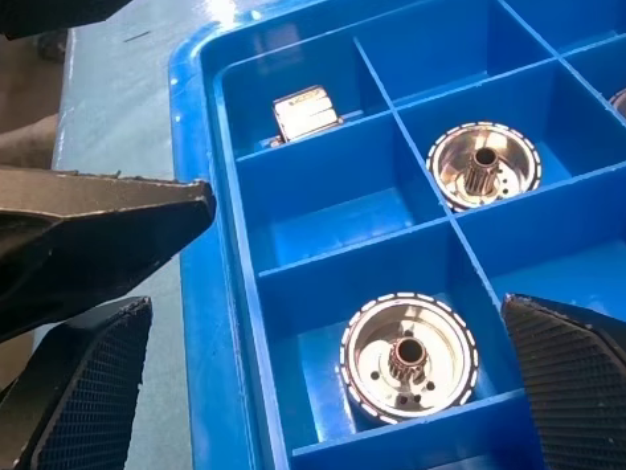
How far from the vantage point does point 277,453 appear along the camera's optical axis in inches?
4.28

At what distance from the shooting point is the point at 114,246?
0.224ft

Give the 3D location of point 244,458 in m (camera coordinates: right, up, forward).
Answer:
(-0.014, -0.045, 0.102)

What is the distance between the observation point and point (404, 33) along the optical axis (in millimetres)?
206

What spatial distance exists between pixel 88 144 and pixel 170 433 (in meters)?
0.183

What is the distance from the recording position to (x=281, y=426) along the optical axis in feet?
0.373

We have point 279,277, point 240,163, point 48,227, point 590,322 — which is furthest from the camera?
point 240,163

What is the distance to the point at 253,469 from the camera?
0.101 meters

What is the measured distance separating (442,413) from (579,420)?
0.124 feet

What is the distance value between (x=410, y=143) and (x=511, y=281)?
54mm

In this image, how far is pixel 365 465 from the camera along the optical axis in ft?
0.418

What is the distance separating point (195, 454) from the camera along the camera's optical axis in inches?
4.09

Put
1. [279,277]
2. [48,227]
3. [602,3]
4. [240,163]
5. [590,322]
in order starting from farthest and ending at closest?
[602,3] > [240,163] > [279,277] > [590,322] > [48,227]

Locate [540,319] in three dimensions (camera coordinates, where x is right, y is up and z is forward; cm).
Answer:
(3.9, -1.5, 9.3)

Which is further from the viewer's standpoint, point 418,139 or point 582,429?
point 418,139

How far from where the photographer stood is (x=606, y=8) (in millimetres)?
216

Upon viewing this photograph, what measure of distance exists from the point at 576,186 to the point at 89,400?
5.27 inches

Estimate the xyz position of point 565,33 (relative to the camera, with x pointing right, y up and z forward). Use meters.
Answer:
(0.100, 0.080, 0.220)

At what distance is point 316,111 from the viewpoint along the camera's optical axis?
0.192m

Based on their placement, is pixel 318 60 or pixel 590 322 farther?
pixel 318 60

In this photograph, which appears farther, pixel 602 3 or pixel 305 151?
pixel 602 3

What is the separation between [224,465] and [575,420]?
0.063 metres

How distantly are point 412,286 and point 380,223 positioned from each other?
37 mm
